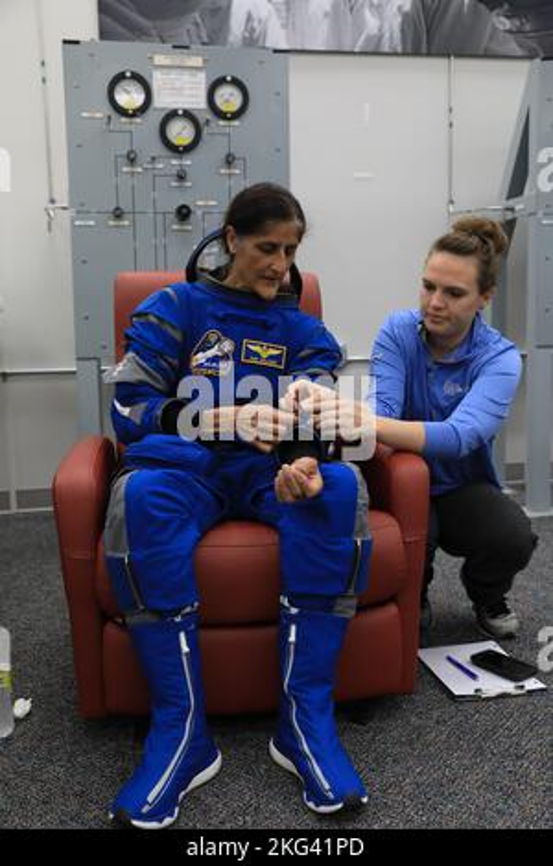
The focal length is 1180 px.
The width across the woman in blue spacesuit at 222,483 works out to 0.5 metres.
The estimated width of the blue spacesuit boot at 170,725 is 0.1 metres.
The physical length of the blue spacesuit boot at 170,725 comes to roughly 0.4 metres.
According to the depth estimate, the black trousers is 2.7 metres from the camera.
